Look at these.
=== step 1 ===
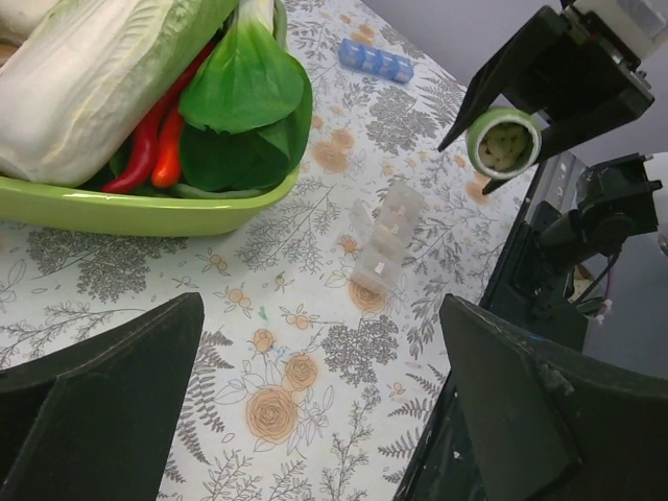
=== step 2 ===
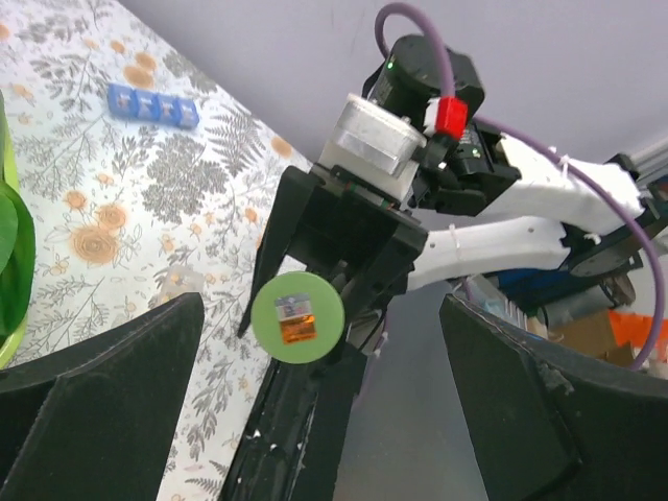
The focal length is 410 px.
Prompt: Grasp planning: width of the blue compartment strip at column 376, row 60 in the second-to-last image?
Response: 37 mm

